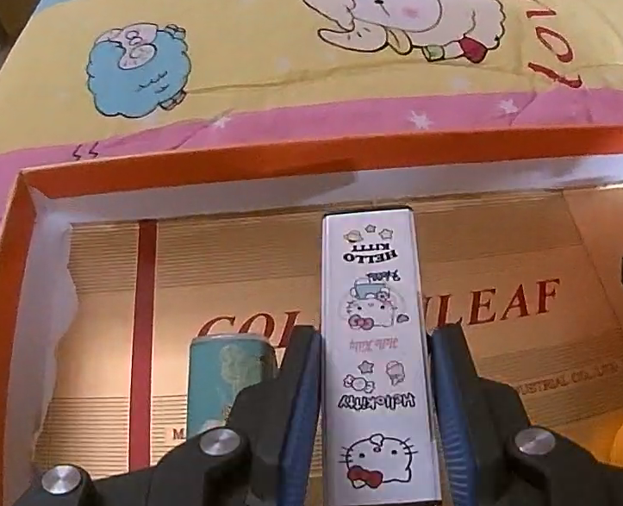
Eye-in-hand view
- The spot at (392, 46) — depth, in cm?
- 23.1 cm, roughly.
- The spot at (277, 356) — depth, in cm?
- 14.7 cm, roughly.
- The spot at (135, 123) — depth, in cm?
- 20.8 cm, roughly.
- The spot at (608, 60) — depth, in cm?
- 23.0 cm, roughly.
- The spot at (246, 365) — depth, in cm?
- 13.0 cm, roughly.
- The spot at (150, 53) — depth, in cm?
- 23.5 cm, roughly.
